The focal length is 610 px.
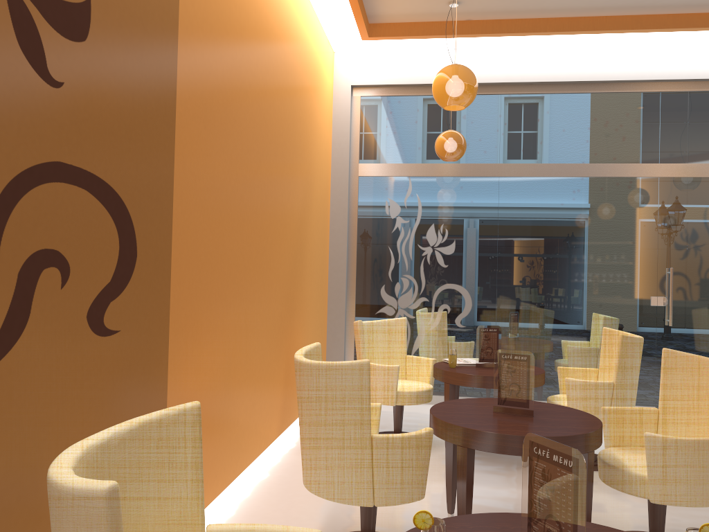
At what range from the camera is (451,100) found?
155 inches

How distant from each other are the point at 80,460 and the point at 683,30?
6.58 metres

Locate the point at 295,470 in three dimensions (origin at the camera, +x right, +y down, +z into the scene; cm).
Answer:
(-42, 144, 435)

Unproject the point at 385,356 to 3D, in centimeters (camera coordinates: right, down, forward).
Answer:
(28, 82, 555)

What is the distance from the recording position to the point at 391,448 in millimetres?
2749

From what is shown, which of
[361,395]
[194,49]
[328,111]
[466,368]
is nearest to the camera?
[361,395]

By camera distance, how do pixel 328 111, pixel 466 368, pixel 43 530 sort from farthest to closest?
pixel 328 111 → pixel 466 368 → pixel 43 530

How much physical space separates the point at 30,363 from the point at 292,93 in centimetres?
362

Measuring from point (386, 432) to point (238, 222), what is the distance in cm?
260

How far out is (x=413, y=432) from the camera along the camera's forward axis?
2.82 meters

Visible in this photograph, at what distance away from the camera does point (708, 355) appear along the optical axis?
6.34 m

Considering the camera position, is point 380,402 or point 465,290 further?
point 465,290

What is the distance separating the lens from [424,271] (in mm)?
6757

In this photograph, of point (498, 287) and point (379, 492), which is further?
point (498, 287)

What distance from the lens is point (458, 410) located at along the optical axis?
329 centimetres

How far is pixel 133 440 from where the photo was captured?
1.57 metres

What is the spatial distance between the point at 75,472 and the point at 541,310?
5.89 metres

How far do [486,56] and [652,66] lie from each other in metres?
1.70

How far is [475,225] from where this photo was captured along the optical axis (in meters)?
6.69

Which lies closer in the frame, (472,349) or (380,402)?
(380,402)

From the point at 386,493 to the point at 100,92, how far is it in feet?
6.68

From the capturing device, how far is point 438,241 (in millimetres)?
6741

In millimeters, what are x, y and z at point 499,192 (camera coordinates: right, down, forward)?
(1574, -800, 6661)
